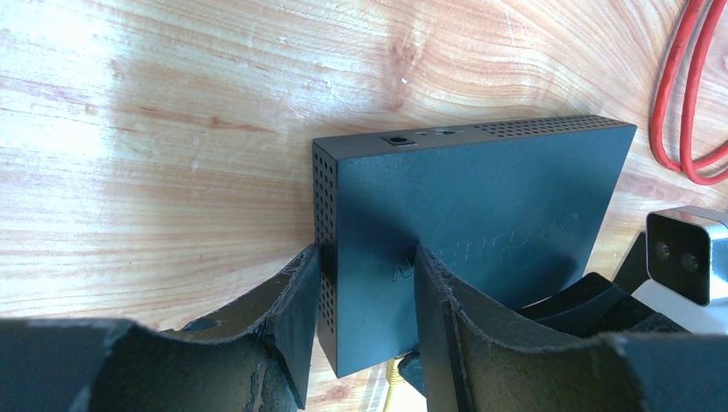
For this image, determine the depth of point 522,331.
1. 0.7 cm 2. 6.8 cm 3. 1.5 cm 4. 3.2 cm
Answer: 2. 6.8 cm
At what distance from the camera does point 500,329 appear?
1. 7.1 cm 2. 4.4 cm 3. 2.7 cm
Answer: 1. 7.1 cm
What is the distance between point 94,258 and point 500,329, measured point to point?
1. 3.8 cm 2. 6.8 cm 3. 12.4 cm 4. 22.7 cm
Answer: 3. 12.4 cm
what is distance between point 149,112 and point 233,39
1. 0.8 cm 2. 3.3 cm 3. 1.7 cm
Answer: 2. 3.3 cm
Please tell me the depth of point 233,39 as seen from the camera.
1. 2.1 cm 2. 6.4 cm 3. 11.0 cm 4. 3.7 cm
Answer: 3. 11.0 cm
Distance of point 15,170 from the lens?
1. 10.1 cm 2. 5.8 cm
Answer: 1. 10.1 cm
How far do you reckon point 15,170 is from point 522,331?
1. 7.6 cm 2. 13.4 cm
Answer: 2. 13.4 cm
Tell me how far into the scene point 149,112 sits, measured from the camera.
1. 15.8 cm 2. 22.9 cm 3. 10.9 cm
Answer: 3. 10.9 cm
